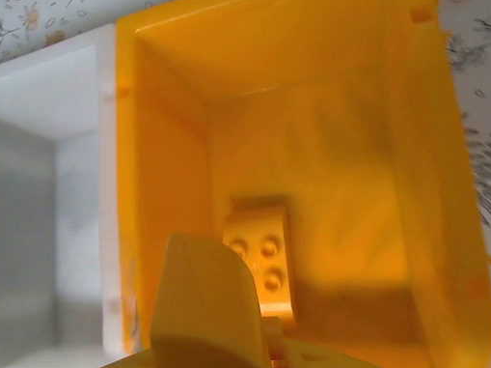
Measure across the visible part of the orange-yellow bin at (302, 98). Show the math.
Real size ~ 12.5 cm
Edge pixels: (120, 197), (474, 197)
Size in pixels = 474 - 120 = 354 px
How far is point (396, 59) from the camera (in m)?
0.144
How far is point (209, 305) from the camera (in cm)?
6.2
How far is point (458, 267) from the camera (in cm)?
11.1
